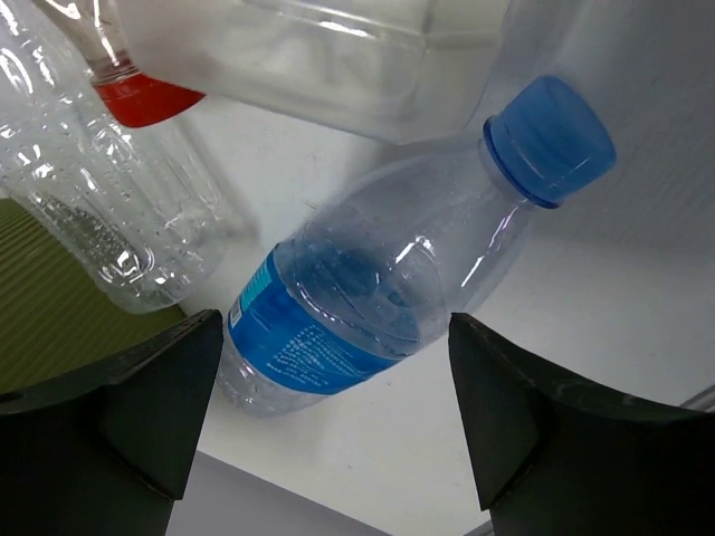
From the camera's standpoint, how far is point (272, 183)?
8.00 inches

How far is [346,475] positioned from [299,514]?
0.547ft

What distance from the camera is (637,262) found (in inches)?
6.61

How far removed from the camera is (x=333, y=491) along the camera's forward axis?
485 mm

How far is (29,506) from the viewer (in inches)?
2.58

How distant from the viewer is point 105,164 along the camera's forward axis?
23.4cm

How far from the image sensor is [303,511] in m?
0.551

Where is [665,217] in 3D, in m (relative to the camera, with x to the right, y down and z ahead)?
(0.111, -0.019, 0.152)

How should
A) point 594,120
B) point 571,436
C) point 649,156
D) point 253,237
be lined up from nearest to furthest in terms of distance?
point 571,436 < point 594,120 < point 649,156 < point 253,237

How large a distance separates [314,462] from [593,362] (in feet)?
1.019

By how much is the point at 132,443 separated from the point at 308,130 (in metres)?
0.131

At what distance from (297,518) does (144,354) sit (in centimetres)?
52.9

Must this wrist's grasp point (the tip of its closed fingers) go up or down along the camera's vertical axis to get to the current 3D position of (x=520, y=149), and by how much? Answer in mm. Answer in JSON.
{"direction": "up", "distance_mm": 49}

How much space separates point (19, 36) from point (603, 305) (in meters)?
0.283

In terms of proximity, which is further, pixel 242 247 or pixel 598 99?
pixel 242 247

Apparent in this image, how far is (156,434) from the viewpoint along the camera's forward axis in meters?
0.101

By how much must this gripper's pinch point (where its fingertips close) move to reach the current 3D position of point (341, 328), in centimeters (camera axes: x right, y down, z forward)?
(0.2, 0.6, 3.0)

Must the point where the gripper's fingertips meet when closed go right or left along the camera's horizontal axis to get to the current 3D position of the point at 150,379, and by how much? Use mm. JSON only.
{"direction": "left", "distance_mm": 39}

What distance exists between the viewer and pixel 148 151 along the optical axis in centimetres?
21.6

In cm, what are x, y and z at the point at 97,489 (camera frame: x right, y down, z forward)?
(-4.5, 3.9, 7.8)

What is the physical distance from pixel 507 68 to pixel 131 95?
12.5cm

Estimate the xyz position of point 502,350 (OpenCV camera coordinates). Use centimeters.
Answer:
(3.7, 1.9, 10.4)

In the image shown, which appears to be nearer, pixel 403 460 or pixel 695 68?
pixel 695 68

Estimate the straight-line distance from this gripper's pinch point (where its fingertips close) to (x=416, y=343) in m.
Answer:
0.052

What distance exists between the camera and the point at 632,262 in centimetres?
16.8

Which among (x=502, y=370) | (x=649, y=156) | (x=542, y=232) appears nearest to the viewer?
(x=502, y=370)

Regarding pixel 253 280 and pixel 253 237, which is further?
pixel 253 237
